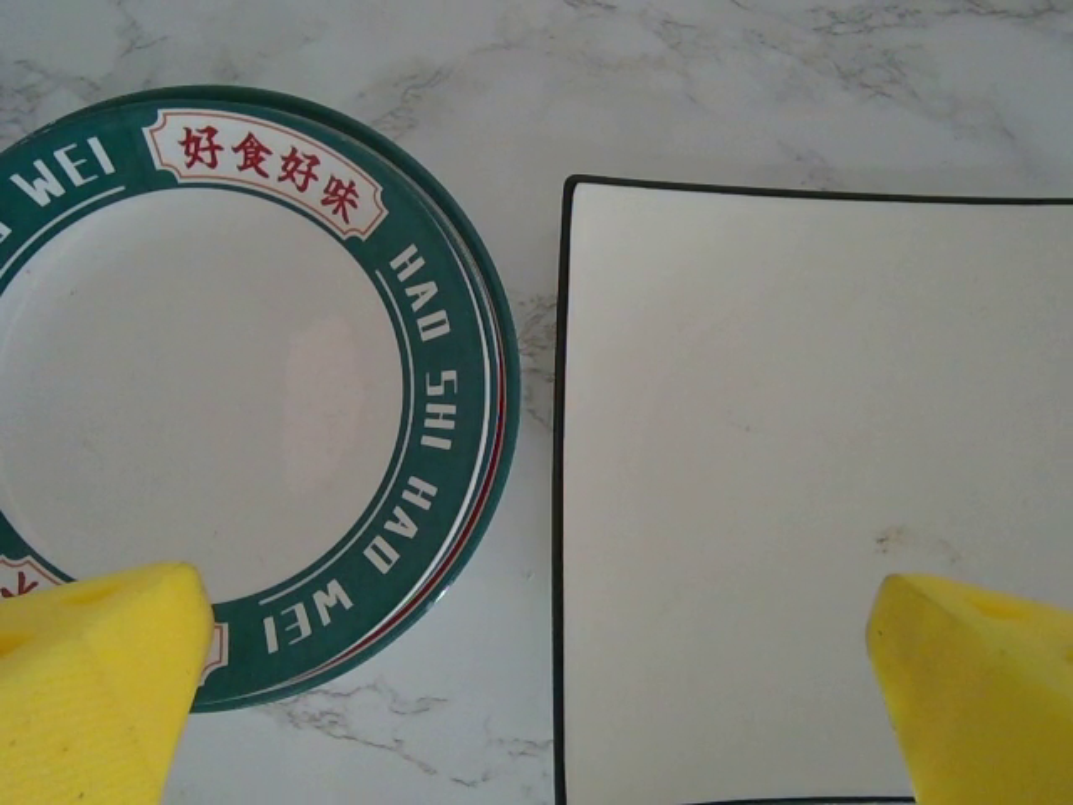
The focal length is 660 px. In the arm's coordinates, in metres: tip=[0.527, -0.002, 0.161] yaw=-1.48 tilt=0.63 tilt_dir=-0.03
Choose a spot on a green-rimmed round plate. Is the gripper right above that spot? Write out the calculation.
Green-rimmed round plate: pixel (252, 386)
Spot straight below the gripper: (506, 524)
Gap right in the image ≈ -0.083 m
Gap up in the image ≈ 0.045 m
Image right, in the arm's axes = (cos(yaw), sin(yaw)) = (cos(-1.48), sin(-1.48)) = (0.091, -0.996)
Image up, in the arm's axes = (-sin(yaw), cos(yaw)) = (0.996, 0.091)
Move = gap right × image right + gap up × image up = -0.083 × (0.091, -0.996) + 0.045 × (0.996, 0.091) = (0.037, 0.087) m
Goal = tip + move = (0.527, -0.002) + (0.037, 0.087) = (0.564, 0.085) m
Length of the move = √(0.037² + 0.087²) = 0.095 m
Lined up (within 0.02 m)? 0.095 ≥ 0.02, so no
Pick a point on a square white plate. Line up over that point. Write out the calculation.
Square white plate: pixel (807, 488)
Spot straight below the gripper: (506, 524)
Gap right in the image ≈ 0.111 m
Gap up in the image ≈ 0.014 m
Image right, in the arm's axes = (cos(yaw), sin(yaw)) = (cos(-1.48), sin(-1.48)) = (0.091, -0.996)
Image up, in the arm's axes = (-sin(yaw), cos(yaw)) = (0.996, 0.091)
Move = gap right × image right + gap up × image up = 0.111 × (0.091, -0.996) + 0.014 × (0.996, 0.091) = (0.024, -0.109) m
Goal = tip + move = (0.527, -0.002) + (0.024, -0.109) = (0.551, -0.111) m
Length of the move = √(0.024² + (-0.109)²) = 0.112 m
Lined up before the move (within 0.02 m)? 0.112 ≥ 0.02, so no
